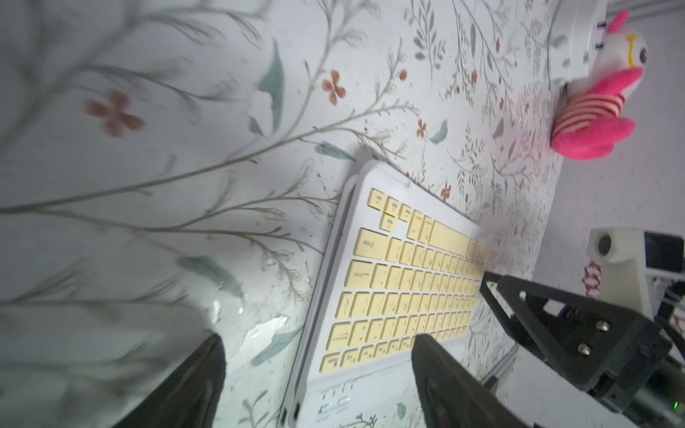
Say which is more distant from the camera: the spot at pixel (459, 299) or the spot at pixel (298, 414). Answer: spot at pixel (459, 299)
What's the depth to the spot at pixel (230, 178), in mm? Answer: 87
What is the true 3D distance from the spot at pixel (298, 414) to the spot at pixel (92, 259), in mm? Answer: 115
